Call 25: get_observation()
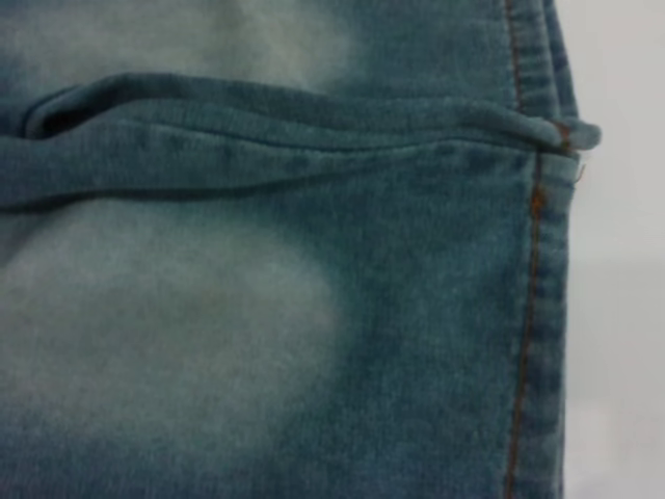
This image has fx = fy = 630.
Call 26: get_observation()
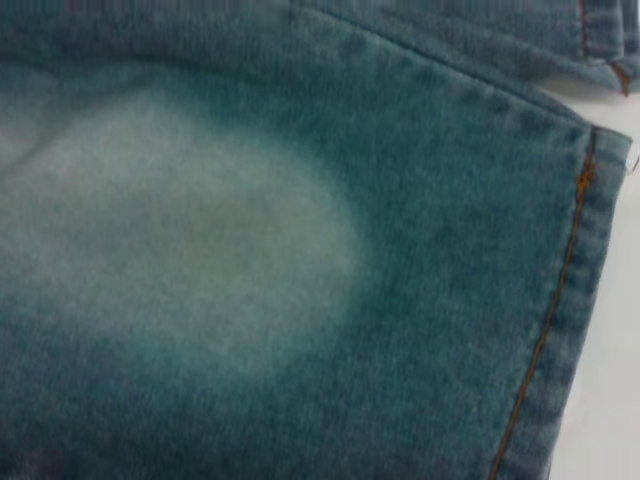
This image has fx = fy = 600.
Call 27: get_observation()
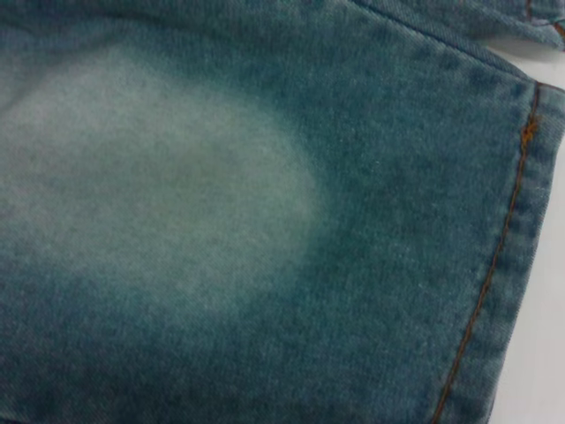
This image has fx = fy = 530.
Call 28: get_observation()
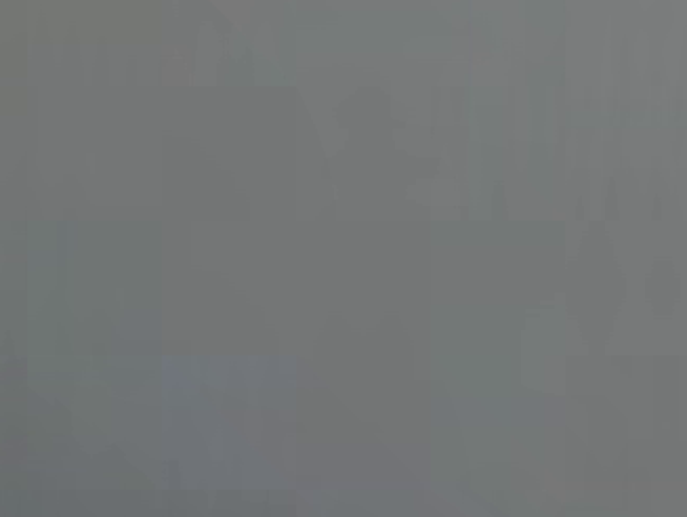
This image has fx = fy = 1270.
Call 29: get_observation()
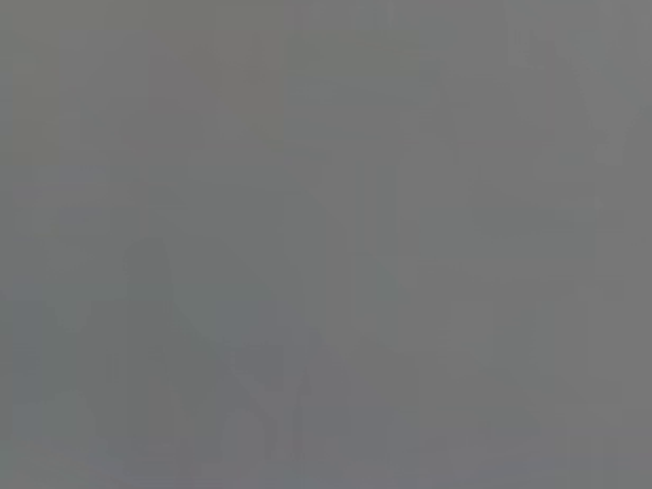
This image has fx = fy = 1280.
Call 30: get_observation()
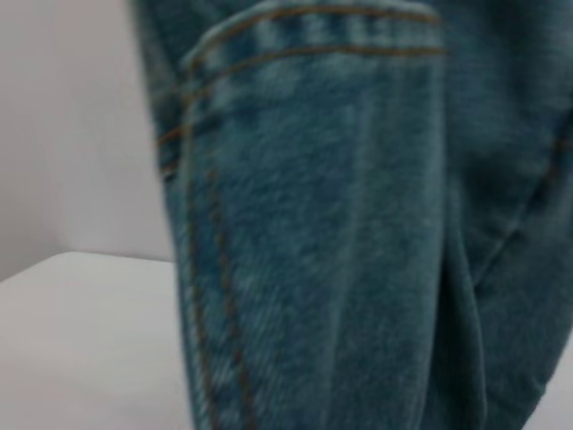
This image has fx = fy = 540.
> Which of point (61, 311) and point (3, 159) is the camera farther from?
Point (3, 159)
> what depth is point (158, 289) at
Approx. 536 millimetres
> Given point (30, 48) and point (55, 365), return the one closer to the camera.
Point (55, 365)
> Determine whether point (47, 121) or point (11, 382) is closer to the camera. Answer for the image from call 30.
Point (11, 382)
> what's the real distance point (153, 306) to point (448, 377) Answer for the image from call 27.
Approx. 111 millimetres
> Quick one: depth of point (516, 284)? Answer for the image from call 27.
Approx. 205 millimetres
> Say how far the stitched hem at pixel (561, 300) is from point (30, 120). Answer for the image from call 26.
Approx. 215 millimetres
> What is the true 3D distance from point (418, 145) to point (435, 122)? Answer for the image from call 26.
Approx. 12 millimetres
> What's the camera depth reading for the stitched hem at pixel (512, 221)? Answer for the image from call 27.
Approx. 213 millimetres
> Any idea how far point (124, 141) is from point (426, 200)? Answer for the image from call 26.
Approx. 120 millimetres
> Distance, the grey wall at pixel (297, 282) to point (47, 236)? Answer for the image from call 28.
Approx. 75 millimetres
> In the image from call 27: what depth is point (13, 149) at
Approx. 215 millimetres
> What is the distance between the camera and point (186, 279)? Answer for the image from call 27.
Approx. 203 millimetres
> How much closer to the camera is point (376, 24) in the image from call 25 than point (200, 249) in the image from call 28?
66 millimetres
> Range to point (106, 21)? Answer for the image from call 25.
Approx. 302 millimetres
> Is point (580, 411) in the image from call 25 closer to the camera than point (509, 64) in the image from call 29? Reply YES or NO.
YES
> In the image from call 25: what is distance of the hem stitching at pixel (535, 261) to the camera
Approx. 244 millimetres
